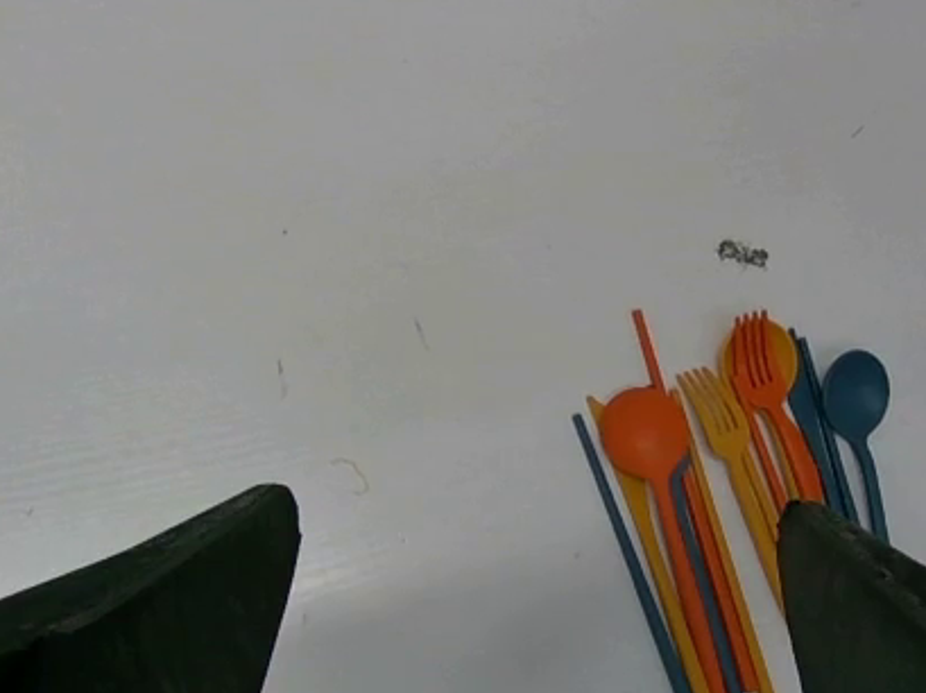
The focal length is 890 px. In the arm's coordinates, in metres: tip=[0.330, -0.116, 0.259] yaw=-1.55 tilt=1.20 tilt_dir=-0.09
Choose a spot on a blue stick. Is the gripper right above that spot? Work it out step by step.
Blue stick: pixel (605, 494)
Going straight down, the gripper lands at: (395, 616)
Offset right in the image ≈ 0.091 m
Offset up in the image ≈ 0.057 m
Image right, in the arm's axes = (cos(yaw), sin(yaw)) = (cos(-1.55), sin(-1.55)) = (0.021, -1.000)
Image up, in the arm's axes = (-sin(yaw), cos(yaw)) = (1.000, 0.021)
Move = offset right × image right + offset up × image up = 0.091 × (0.021, -1.000) + 0.057 × (1.000, 0.021) = (0.059, -0.090) m
Target = tip + move = (0.330, -0.116) + (0.059, -0.090) = (0.389, -0.206) m
Length of the move = √(0.059² + (-0.090)²) = 0.108 m
Lined up (within 0.02 m)? 0.108 ≥ 0.02, so no
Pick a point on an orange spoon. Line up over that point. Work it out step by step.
Orange spoon: pixel (646, 438)
Going straight down, the gripper lands at: (395, 616)
Offset right in the image ≈ 0.106 m
Offset up in the image ≈ 0.082 m
Image right, in the arm's axes = (cos(yaw), sin(yaw)) = (cos(-1.55), sin(-1.55)) = (0.021, -1.000)
Image up, in the arm's axes = (-sin(yaw), cos(yaw)) = (1.000, 0.021)
Move = offset right × image right + offset up × image up = 0.106 × (0.021, -1.000) + 0.082 × (1.000, 0.021) = (0.084, -0.104) m
Target = tip + move = (0.330, -0.116) + (0.084, -0.104) = (0.414, -0.220) m
Length of the move = √(0.084² + (-0.104)²) = 0.134 m
Already lined up (within 0.02 m)? 0.134 ≥ 0.02, so no
